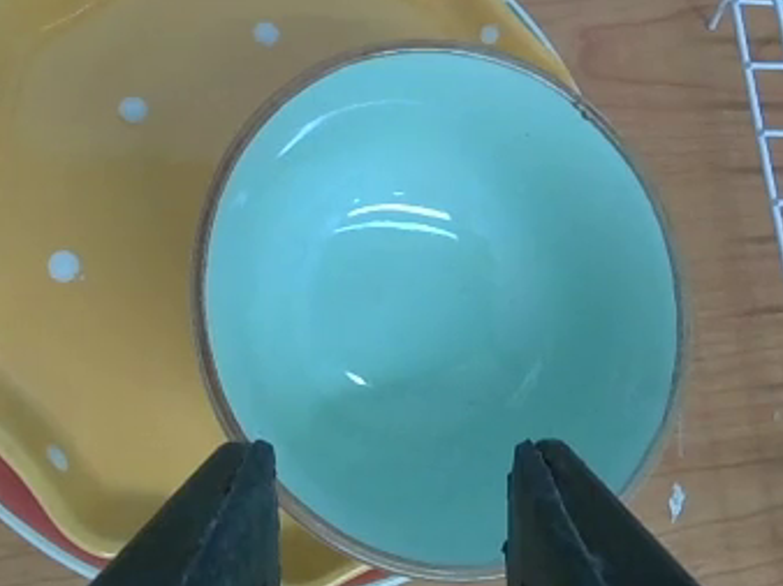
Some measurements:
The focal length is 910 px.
Input: How far left or right should I steer the arm to line up with the red-and-teal plate located at <12, 489>? Roughly is fine.
Output: Left 87 mm
Input: Could you estimate how far the bowl located at <438, 304> is from the fingertips of the gripper? Roughly is fine.
Output: 146 mm
Input: How far do the fingertips need to slide left or right to match up with the yellow plate located at <70, 232>? Roughly is fine.
Output: Left 84 mm
